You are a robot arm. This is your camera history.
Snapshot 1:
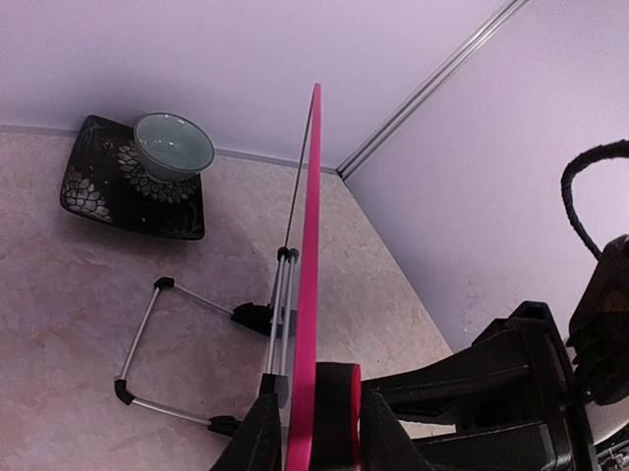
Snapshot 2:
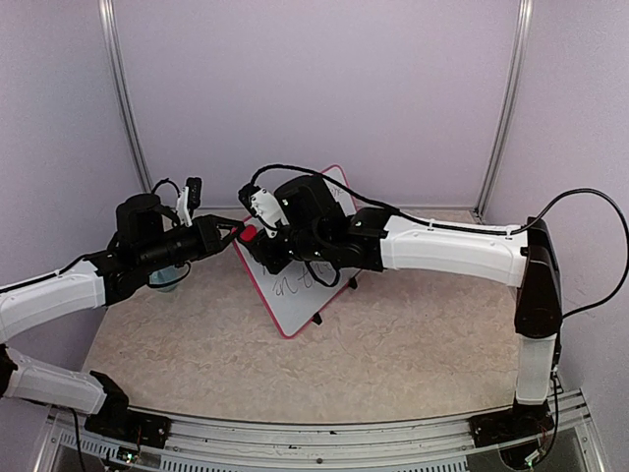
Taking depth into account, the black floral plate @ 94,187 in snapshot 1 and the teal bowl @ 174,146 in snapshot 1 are 0.139 m apart.
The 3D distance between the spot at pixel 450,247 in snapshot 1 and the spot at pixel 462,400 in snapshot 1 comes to 0.731 m.
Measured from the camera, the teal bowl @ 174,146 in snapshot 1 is 0.466 m away.
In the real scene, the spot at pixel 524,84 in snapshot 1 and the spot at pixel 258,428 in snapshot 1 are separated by 0.872 m, point to point.
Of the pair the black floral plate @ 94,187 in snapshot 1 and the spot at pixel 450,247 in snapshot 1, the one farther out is the spot at pixel 450,247 in snapshot 1.
